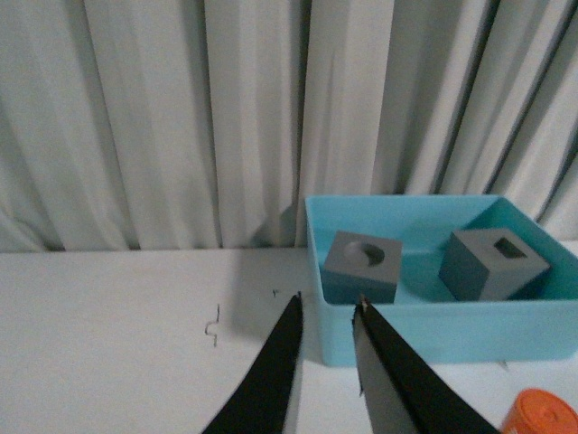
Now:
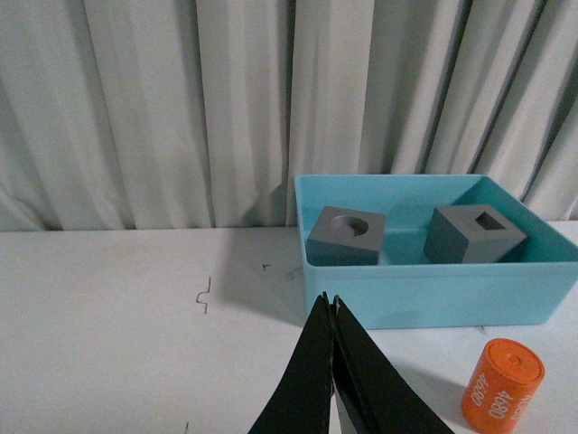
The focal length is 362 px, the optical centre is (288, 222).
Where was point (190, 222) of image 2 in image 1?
[196, 243]
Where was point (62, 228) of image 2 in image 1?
[64, 248]
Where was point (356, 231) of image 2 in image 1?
[371, 260]
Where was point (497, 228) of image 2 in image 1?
[517, 256]
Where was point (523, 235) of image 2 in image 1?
[545, 264]
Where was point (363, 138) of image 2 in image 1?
[377, 157]
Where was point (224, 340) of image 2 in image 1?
[235, 377]
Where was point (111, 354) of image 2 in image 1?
[117, 393]
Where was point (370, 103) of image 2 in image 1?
[385, 122]
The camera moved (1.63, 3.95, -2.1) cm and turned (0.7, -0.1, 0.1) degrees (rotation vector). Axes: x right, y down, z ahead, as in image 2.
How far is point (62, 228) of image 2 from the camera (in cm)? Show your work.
Match in image 1: (64, 248)
Lens distortion: small
Without the rotation = (64, 248) rotated by (-0.7, 0.1, -0.1) degrees = (65, 253)
Shift in y = 253 - 228 = 25 px
Pixels from centre = 253 - 222 = 31 px
Depth = (focal length * move down - pixels from centre * move ahead) / shift = (362 * 3.95 - 31 * (-2.1)) / 25 = (1429.9 - (-65.1)) / 25 = 1495 / 25 = 59.8 cm
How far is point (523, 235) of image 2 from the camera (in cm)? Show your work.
Match in image 1: (545, 264)
Lens distortion: small
Without the rotation = (545, 264) rotated by (-0.7, 0.1, -0.1) degrees = (546, 268)
Shift in y = 268 - 235 = 33 px
Pixels from centre = 268 - 222 = 46 px
Depth = (focal length * move down - pixels from centre * move ahead) / shift = (362 * 3.95 - 46 * (-2.1)) / 33 = (1429.9 - (-96.6)) / 33 = 1526.5 / 33 = 46.3 cm
